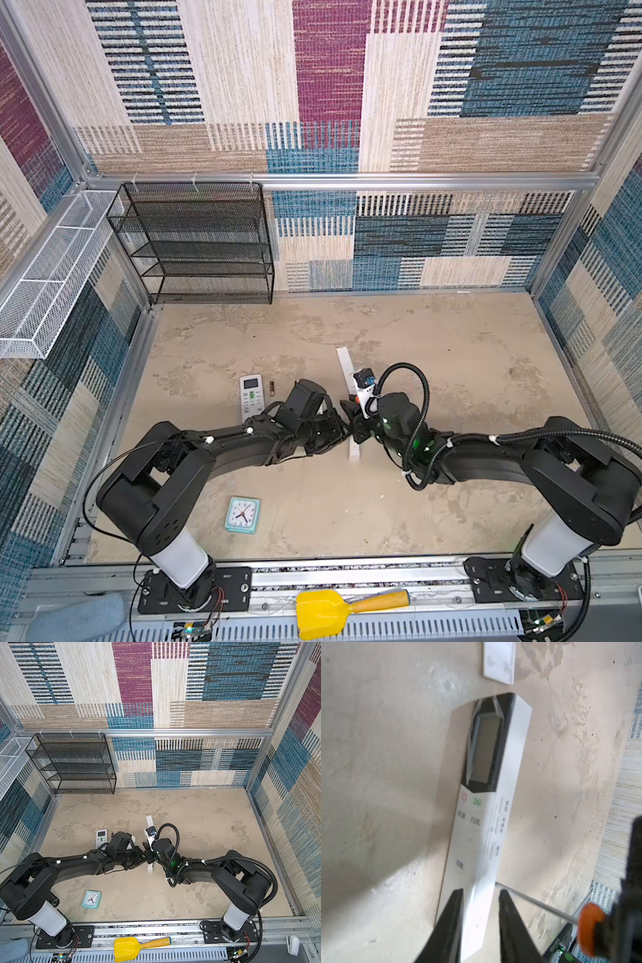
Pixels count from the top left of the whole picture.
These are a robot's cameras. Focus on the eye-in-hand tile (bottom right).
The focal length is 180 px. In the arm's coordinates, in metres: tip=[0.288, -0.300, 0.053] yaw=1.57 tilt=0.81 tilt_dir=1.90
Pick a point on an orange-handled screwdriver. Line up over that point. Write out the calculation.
Orange-handled screwdriver: at (591, 928)
Where the gripper would land: (438, 868)
Offset right in the image ≈ 0.014 m
Offset up in the image ≈ 0.009 m (measured parallel to the ground, though from here the point appears below the landing spot)
Image right, in the arm's axes = (cos(yaw), sin(yaw)) = (cos(1.57), sin(1.57)) = (0.001, 1.000)
Image up, in the arm's axes = (-sin(yaw), cos(yaw)) = (-1.000, 0.001)
Move = offset right * image right + offset up * image up = 0.014 * (0.001, 1.000) + 0.009 * (-1.000, 0.001) = (-0.009, 0.014) m
Goal = tip + move = (0.288, -0.300) + (-0.009, 0.014) = (0.279, -0.286) m
Length of the move = sqrt((-0.009)^2 + 0.014^2) = 0.017 m
Already lined up (within 0.02 m)? 0.017 < 0.02, so yes
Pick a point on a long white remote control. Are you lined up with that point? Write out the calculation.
Long white remote control: at (514, 767)
Where the gripper would land: (438, 868)
Offset right in the image ≈ 0.035 m
Offset up in the image ≈ 0.063 m
Image right, in the arm's axes = (cos(yaw), sin(yaw)) = (cos(1.57), sin(1.57)) = (0.001, 1.000)
Image up, in the arm's axes = (-sin(yaw), cos(yaw)) = (-1.000, 0.001)
Move = offset right * image right + offset up * image up = 0.035 * (0.001, 1.000) + 0.063 * (-1.000, 0.001) = (-0.063, 0.035) m
Goal = tip + move = (0.288, -0.300) + (-0.063, 0.035) = (0.225, -0.265) m
Length of the move = sqrt((-0.063)^2 + 0.035^2) = 0.072 m
Lined up (within 0.02 m)? 0.072 >= 0.02, so no
